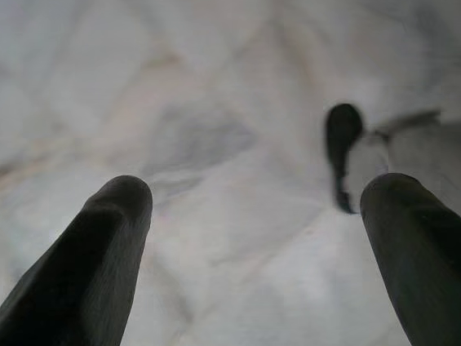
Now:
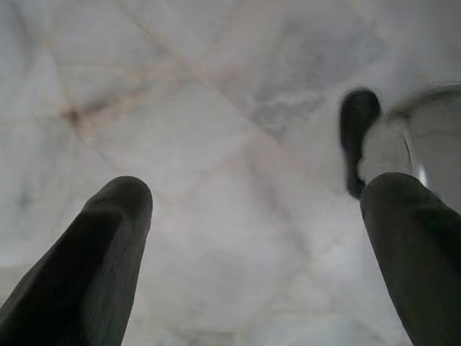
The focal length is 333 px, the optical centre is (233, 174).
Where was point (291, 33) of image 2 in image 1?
[171, 119]
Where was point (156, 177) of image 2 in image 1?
[54, 237]
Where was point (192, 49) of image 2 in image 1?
[85, 126]
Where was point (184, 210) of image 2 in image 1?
hidden
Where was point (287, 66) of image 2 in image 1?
[168, 147]
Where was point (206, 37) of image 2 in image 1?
[97, 117]
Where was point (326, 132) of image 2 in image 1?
[203, 208]
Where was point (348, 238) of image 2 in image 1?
[224, 304]
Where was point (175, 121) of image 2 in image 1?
[70, 188]
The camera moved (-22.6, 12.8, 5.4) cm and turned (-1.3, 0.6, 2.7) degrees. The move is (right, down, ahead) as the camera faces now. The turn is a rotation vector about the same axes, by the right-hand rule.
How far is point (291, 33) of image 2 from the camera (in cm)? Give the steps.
Match in image 1: (171, 119)
Lens distortion: small
Without the rotation = (171, 119) rotated by (1.3, -0.6, -2.7) degrees = (164, 114)
Disparity in x = 164 - 291 = -127 px
Pixels from centre = 164 - 233 = -69 px
Depth = (focal length * move right - pixels from centre * move ahead) / disparity = (333 * (-22.6) - (-69) * 5.4) / (-127) = (-7525.8 - (-372.6)) / (-127) = -7153.2 / (-127) = 56.3 cm
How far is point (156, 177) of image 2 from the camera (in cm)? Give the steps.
Match in image 1: (54, 237)
Lens distortion: small
Without the rotation = (54, 237) rotated by (1.3, -0.6, -2.7) degrees = (53, 238)
Disparity in x = 53 - 156 = -103 px
Pixels from centre = 53 - 233 = -180 px
Depth = (focal length * move right - pixels from centre * move ahead) / disparity = (333 * (-22.6) - (-180) * 5.4) / (-103) = (-7525.8 - (-972)) / (-103) = -6553.8 / (-103) = 63.6 cm
